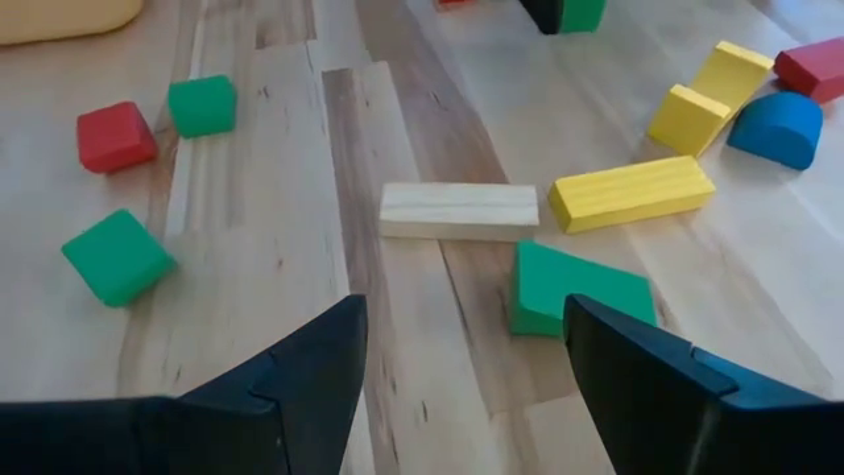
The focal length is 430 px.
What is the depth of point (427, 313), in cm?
18.5
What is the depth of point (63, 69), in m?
0.30
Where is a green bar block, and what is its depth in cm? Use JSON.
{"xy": [551, 275], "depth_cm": 17.0}
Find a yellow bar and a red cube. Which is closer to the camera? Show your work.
Yellow bar: at (637, 191), depth: about 19.8 cm
Red cube: at (115, 140), depth: about 22.5 cm
Comparison: 19.8 < 22.5
Answer: yellow bar
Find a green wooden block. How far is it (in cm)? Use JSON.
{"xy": [115, 255], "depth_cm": 18.3}
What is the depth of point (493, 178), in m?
0.23
